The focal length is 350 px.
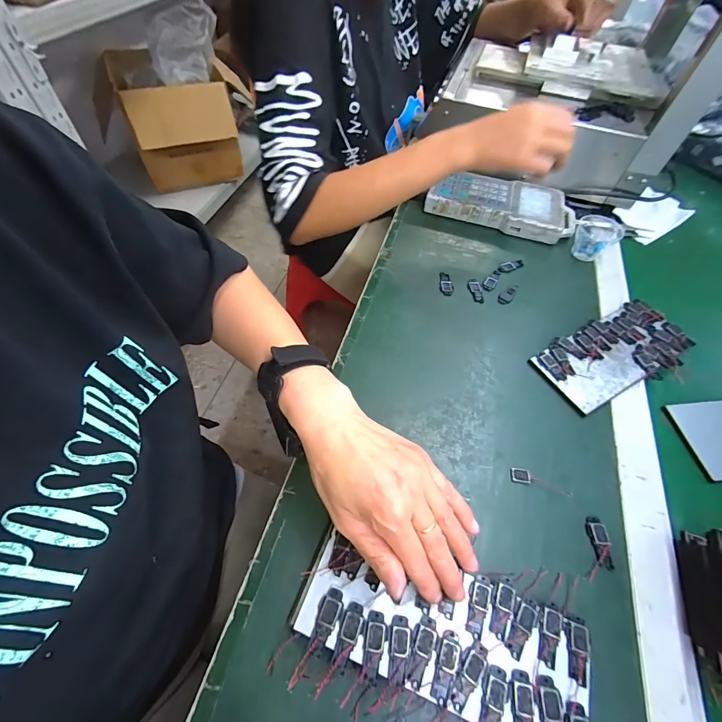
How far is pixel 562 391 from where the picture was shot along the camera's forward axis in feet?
1.25

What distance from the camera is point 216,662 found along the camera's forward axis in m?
0.25

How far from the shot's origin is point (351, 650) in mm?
243

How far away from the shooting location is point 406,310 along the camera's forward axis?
0.44 m

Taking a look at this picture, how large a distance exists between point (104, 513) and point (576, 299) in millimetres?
529

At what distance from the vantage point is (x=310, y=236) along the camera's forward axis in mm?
530

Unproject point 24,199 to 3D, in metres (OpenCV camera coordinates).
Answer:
(-0.170, -0.082, 0.177)

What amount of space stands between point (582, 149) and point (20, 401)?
2.301ft

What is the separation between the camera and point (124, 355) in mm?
244

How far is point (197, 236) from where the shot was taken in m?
0.32

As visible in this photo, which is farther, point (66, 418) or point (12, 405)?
point (66, 418)

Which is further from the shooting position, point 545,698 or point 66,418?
point 545,698

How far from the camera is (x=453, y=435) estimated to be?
353 millimetres

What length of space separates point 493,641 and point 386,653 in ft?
0.25

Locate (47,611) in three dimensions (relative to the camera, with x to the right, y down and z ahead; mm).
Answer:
(-179, 143, 201)

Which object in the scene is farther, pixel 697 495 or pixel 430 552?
pixel 697 495

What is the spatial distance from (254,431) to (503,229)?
0.87m

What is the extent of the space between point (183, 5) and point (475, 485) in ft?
4.95

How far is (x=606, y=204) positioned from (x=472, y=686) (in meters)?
0.64

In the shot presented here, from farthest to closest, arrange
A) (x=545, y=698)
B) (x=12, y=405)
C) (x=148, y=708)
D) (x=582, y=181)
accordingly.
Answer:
(x=582, y=181)
(x=148, y=708)
(x=545, y=698)
(x=12, y=405)

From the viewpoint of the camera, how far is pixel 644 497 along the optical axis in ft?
1.07

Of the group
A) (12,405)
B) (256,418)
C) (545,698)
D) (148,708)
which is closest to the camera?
(12,405)

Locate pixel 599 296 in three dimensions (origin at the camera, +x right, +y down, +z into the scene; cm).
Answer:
(31.3, -8.5, 46.2)
